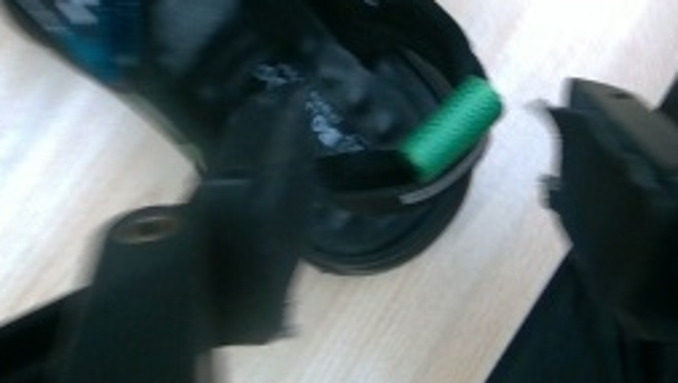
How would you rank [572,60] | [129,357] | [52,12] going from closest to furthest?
[129,357], [52,12], [572,60]

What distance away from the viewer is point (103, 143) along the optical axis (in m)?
0.19

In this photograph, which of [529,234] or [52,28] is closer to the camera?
[52,28]

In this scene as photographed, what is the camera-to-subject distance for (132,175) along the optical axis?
0.19 m

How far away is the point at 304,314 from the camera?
197 millimetres

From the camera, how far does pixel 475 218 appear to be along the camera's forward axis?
0.630 ft

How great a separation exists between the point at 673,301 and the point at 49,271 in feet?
0.59

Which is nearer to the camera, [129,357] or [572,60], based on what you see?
[129,357]

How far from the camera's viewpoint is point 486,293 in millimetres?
195

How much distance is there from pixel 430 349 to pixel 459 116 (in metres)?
0.10

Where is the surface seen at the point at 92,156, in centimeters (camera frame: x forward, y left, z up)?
(19.1, 7.7, 1.1)

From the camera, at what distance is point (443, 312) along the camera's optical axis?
0.20 m

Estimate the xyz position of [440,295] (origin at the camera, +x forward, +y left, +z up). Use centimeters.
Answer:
(19.5, -3.4, -3.5)

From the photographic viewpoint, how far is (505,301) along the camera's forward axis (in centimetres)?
19.5

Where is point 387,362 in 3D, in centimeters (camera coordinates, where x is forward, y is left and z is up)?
(19.8, -1.7, -5.7)

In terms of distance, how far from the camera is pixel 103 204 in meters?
0.19

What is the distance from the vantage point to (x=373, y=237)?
188 millimetres

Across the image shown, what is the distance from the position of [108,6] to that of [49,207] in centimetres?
8.4

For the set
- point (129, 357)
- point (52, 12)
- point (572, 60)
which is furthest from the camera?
point (572, 60)

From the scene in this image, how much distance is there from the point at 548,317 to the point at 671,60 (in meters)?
0.12

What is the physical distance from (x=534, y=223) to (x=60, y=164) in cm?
15.4

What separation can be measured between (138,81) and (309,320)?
94 millimetres
